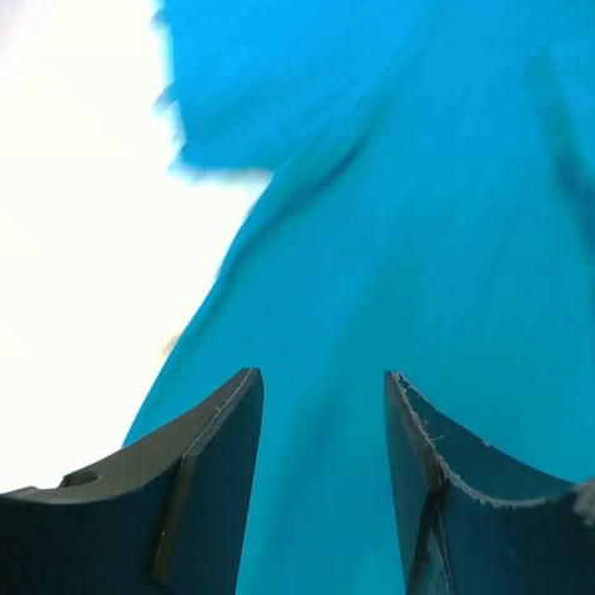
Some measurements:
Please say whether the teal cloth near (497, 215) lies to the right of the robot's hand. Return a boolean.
True
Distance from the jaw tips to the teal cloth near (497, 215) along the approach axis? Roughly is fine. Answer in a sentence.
Counting only the direction the gripper points, the teal cloth near (497, 215) is ahead of the jaw tips by 10cm.
